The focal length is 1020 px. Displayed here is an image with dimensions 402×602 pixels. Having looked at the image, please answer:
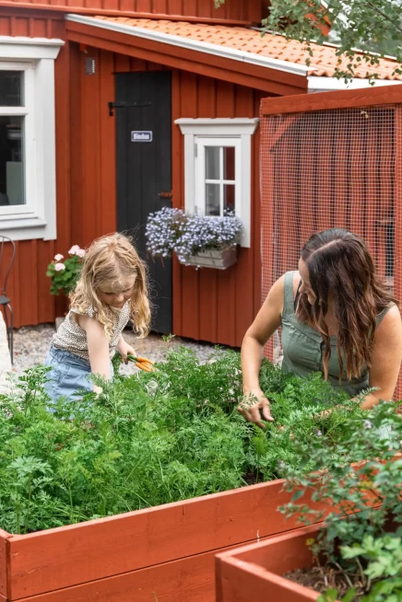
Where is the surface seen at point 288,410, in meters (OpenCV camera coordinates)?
(0.27, 0.33, 3.13)

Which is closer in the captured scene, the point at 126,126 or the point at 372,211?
the point at 372,211

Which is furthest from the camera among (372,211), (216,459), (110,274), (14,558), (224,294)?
(224,294)

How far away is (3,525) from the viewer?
266 centimetres

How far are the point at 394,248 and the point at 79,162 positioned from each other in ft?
16.6

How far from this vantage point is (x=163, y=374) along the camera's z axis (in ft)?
11.6

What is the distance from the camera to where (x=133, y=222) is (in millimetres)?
10218

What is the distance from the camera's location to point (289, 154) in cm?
737

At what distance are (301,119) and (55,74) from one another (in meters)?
3.96

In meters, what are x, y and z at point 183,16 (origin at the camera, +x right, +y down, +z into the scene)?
(-0.18, -3.03, 10.87)

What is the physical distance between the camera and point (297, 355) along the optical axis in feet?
11.6

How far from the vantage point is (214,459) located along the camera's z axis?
2920 mm

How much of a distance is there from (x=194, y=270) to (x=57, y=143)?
2112mm

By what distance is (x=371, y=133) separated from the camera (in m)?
6.74

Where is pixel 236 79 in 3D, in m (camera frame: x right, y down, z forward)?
(0.31, -1.91, 8.81)

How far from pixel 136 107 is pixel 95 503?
7706 millimetres

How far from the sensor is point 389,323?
3314 millimetres

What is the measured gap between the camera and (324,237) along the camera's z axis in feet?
10.6

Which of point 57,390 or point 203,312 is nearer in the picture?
point 57,390

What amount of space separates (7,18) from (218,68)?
2.37 metres

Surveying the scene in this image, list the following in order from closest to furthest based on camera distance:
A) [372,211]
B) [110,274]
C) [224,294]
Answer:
[110,274] < [372,211] < [224,294]

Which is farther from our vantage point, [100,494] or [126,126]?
[126,126]

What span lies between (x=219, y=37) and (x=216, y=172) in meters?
1.34
